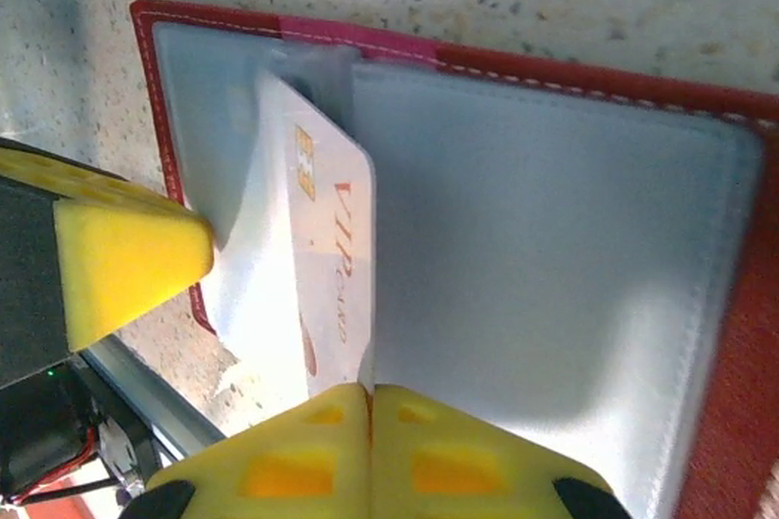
From the end effector fingertips to the white VIP card seen at 329,240 it is 3.4 cm.
Distance from the fingertips to the open card holder seen at 778,329: 5.7 cm.
